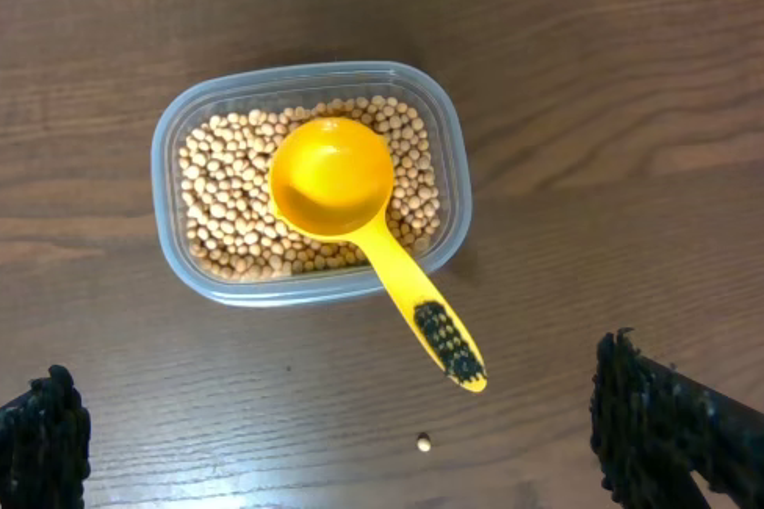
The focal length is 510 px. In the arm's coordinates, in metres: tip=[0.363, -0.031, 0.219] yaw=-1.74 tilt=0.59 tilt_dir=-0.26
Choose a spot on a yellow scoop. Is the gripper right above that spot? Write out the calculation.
Yellow scoop: pixel (332, 166)
Spot straight below the gripper: (302, 337)
Error right in the picture: about 0.014 m
Error up in the picture: about 0.092 m
Picture right, in the arm's axes = (cos(yaw), sin(yaw)) = (cos(-1.74), sin(-1.74)) = (-0.168, -0.986)
Picture up, in the arm's axes = (-sin(yaw), cos(yaw)) = (0.986, -0.168)
Move = error right * picture right + error up * picture up = 0.014 * (-0.168, -0.986) + 0.092 * (0.986, -0.168) = (0.088, -0.029) m
New position = tip + move = (0.363, -0.031) + (0.088, -0.029) = (0.451, -0.060) m
Length of the move = sqrt(0.088^2 + (-0.029)^2) = 0.093 m
Lined up (within 0.02 m)? 0.093 >= 0.02, so no
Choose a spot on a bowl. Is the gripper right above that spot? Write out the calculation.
Bowl: pixel (287, 86)
Spot straight below the gripper: (302, 337)
Error right in the picture: about -0.011 m
Error up in the picture: about 0.133 m
Picture right, in the arm's axes = (cos(yaw), sin(yaw)) = (cos(-1.74), sin(-1.74)) = (-0.168, -0.986)
Picture up, in the arm's axes = (-sin(yaw), cos(yaw)) = (0.986, -0.168)
Move = error right * picture right + error up * picture up = -0.011 * (-0.168, -0.986) + 0.133 * (0.986, -0.168) = (0.133, -0.011) m
New position = tip + move = (0.363, -0.031) + (0.133, -0.011) = (0.496, -0.042) m
Length of the move = sqrt(0.133^2 + (-0.011)^2) = 0.133 m
Lined up (within 0.02 m)? 0.133 >= 0.02, so no
